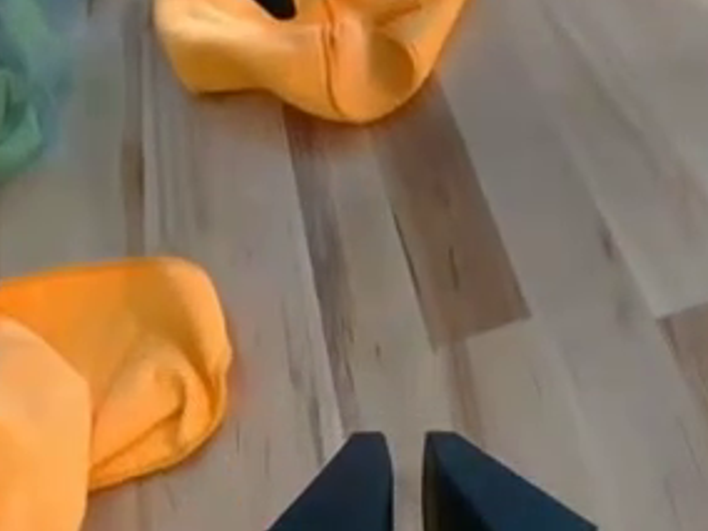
Operator: What is the distance between the camera and the surface at <287, 128>? Measure in m. Just the number.
Robot: 0.461
Operator: Roughly how much farther back than the surface at <90, 345> is the surface at <16, 240>? Measure in m. Just the number.
Robot: 0.078
Operator: Which has more distance from the camera: the surface at <651, 203> or the surface at <444, 517>?
Robot: surface at <651, 203>
Operator: Measure the surface at <90, 345> to the surface at <444, 517>, straight line. Measure in m. Just the number.
Robot: 0.336
Operator: what is distance between the surface at <16, 240> and the surface at <287, 128>
Measure in m. Just the number.
Robot: 0.173
Operator: Between the surface at <377, 477> and the surface at <292, 297>, which is nearer the lens?
Robot: surface at <377, 477>
Operator: What is the true 3D distance from the surface at <651, 203> to the surface at <377, 477>? Measure in m. Just the number.
Robot: 0.300
